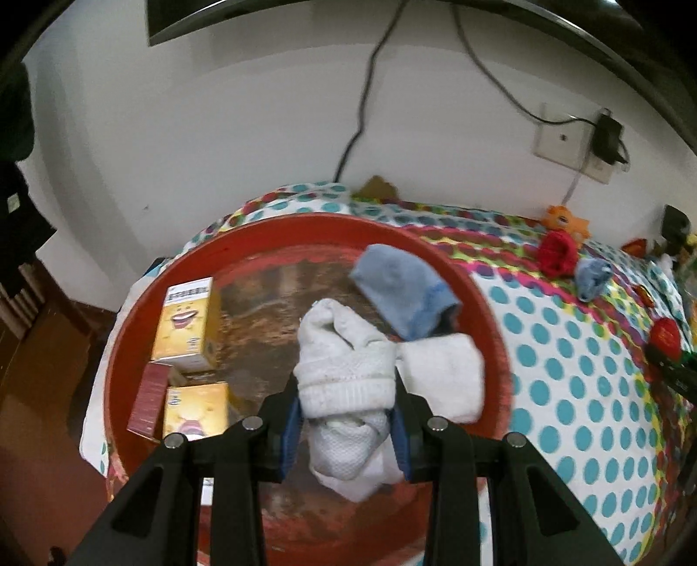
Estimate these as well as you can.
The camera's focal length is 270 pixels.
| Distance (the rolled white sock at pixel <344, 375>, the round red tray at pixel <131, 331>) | 8.5 inches |
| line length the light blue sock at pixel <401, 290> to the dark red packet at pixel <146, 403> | 8.5 inches |
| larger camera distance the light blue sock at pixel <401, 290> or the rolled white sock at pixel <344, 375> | the light blue sock |
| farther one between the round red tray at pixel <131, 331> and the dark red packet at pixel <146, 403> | the round red tray |
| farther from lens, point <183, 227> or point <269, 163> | point <183, 227> |
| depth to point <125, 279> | 27.0 inches |
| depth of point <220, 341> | 8.6 inches |
